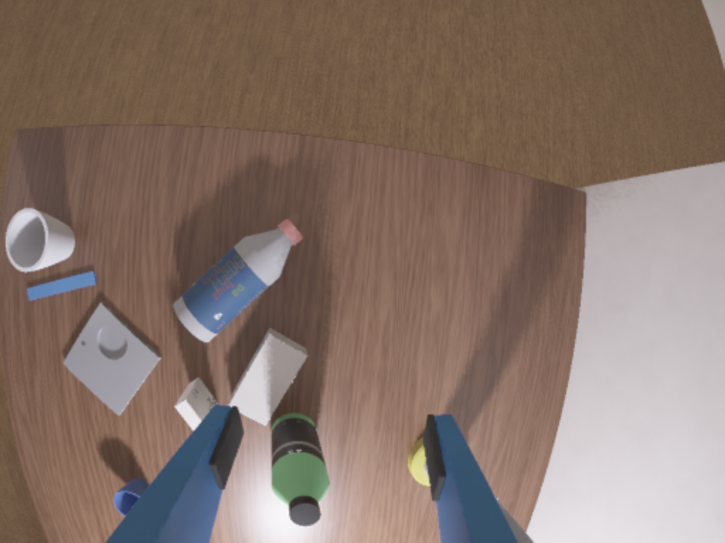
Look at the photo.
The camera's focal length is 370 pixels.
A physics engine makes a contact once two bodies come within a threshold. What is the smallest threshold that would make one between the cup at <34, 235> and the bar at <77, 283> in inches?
~0.9 inches
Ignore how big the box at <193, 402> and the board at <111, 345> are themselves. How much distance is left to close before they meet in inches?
~1.9 inches
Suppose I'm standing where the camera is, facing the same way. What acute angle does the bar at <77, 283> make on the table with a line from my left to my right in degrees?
~11 degrees
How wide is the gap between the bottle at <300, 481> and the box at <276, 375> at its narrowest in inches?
~0.6 inches
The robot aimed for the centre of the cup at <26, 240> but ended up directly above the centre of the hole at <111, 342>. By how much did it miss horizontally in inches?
~6.1 inches
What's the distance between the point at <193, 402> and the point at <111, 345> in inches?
~5.9 inches
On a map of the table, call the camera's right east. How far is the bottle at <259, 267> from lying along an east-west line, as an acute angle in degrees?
~41 degrees
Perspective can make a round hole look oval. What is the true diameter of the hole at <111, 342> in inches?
~1.8 inches
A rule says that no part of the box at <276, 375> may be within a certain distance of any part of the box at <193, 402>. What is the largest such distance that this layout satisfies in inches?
~0.8 inches
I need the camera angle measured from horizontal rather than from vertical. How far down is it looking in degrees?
~77 degrees
